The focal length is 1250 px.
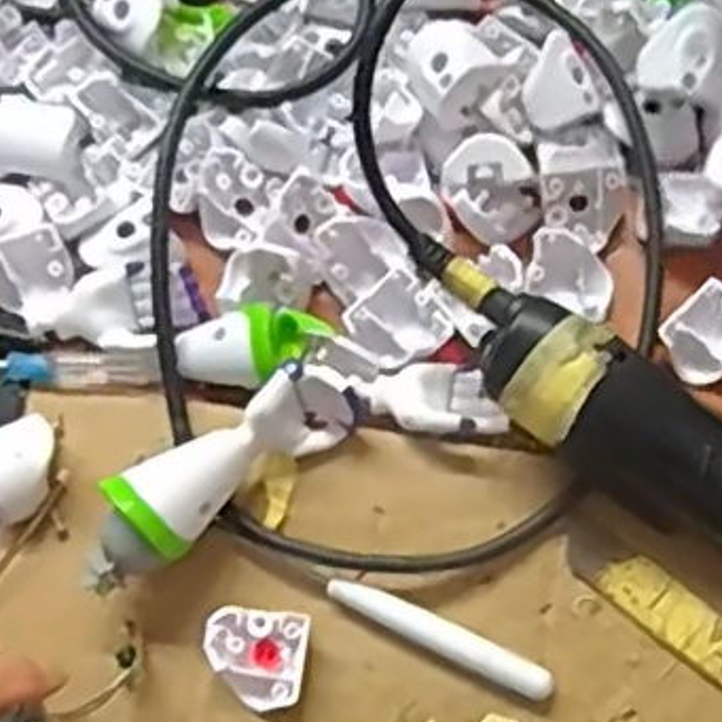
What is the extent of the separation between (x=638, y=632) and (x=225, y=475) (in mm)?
145

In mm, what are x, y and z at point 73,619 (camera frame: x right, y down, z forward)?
(-97, 88, 434)

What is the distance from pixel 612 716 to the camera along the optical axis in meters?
0.39

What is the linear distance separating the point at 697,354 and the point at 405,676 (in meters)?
0.15

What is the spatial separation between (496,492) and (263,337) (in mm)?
97

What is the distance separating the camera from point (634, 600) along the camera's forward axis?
0.40 metres

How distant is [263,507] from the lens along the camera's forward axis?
1.417ft

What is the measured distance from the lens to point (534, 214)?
18.02 inches

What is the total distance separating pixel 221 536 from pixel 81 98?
174 millimetres

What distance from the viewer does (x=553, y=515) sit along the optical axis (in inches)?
16.31

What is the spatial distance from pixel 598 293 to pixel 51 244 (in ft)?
0.64

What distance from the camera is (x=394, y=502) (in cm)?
42.7

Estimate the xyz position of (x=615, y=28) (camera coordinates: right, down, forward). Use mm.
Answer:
(94, -120, 469)

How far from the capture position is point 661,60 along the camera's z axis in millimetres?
451

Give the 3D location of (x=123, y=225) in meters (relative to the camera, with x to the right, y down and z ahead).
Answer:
(-0.082, -0.046, 0.474)

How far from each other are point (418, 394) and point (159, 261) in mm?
101

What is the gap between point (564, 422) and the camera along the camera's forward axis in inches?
15.30

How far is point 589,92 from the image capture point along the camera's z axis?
0.46 m
